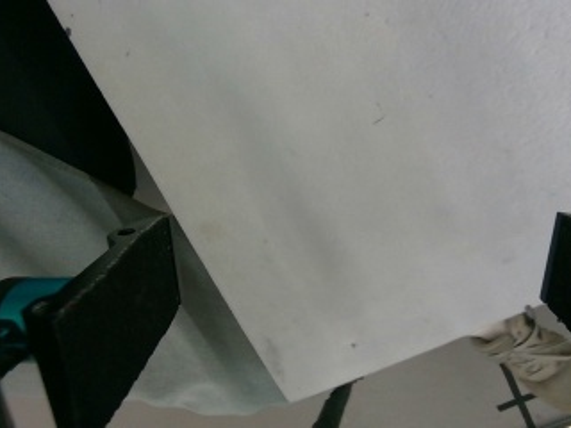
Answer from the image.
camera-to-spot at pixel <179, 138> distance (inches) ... 6.8
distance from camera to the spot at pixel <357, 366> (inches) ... 7.1
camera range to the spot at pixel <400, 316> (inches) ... 6.8
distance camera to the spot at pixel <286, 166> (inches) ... 6.6
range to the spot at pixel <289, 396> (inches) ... 7.5
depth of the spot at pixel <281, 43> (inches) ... 6.3
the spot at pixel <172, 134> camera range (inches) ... 6.8
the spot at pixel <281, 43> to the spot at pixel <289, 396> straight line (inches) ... 6.4
